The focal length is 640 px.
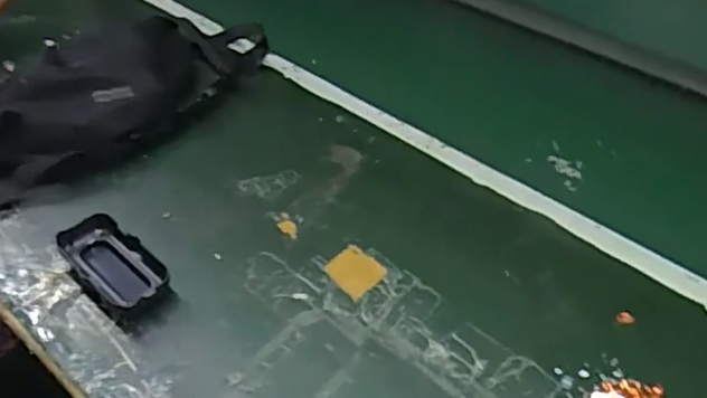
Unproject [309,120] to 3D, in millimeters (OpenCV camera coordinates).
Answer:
(-47, -83, 676)

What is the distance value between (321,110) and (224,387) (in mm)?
323

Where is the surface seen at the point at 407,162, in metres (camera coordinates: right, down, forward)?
(0.055, -0.037, 0.651)

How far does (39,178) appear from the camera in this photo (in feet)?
1.983

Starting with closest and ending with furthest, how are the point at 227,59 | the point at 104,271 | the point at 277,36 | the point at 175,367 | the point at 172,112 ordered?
the point at 175,367, the point at 104,271, the point at 172,112, the point at 227,59, the point at 277,36

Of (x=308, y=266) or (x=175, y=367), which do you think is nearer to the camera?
(x=175, y=367)

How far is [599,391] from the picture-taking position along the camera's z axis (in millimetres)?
481

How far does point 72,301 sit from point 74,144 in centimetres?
16.3

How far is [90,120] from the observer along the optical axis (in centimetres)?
62.5

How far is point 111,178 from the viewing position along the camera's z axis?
0.613 metres

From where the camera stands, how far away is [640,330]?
52.4cm

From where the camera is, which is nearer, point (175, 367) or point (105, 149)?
point (175, 367)

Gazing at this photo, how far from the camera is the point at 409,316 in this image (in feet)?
1.751

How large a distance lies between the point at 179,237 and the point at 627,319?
39.2 centimetres

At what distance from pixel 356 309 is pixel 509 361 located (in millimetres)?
130

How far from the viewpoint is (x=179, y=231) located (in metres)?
0.584

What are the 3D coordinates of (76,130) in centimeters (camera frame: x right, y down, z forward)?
(-26.3, -6.5, 60.7)

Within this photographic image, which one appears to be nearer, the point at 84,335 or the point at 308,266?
the point at 84,335

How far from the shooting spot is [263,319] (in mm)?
522

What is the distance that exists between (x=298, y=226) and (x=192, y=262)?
3.92 inches

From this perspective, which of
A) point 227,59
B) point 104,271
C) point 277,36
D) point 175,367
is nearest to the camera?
point 175,367

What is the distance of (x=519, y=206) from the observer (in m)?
0.628

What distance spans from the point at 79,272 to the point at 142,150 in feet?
0.494
